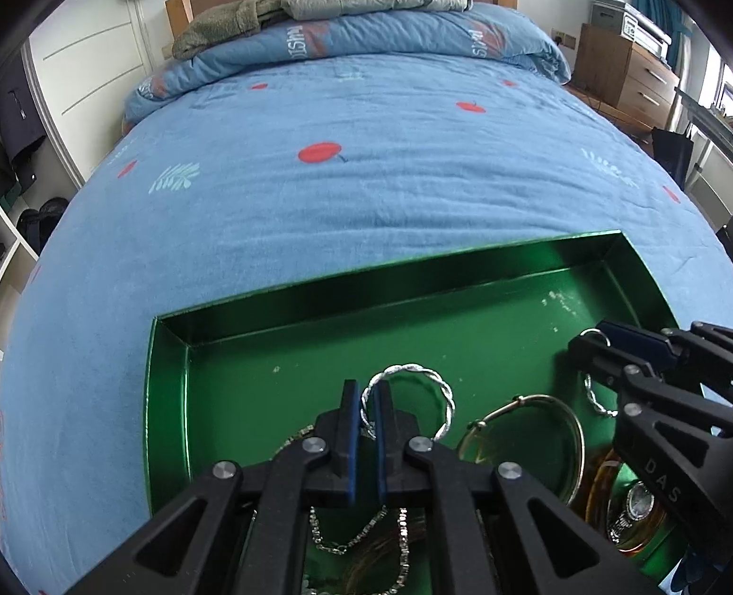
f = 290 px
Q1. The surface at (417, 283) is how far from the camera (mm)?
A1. Approximately 144 millimetres.

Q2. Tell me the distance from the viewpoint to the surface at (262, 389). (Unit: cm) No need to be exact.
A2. Approximately 13 centimetres.

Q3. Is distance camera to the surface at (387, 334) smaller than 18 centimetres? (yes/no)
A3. Yes.

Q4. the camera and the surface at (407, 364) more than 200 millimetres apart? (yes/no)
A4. No.

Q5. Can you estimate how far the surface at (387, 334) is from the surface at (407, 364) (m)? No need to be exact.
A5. Approximately 0.02 metres.

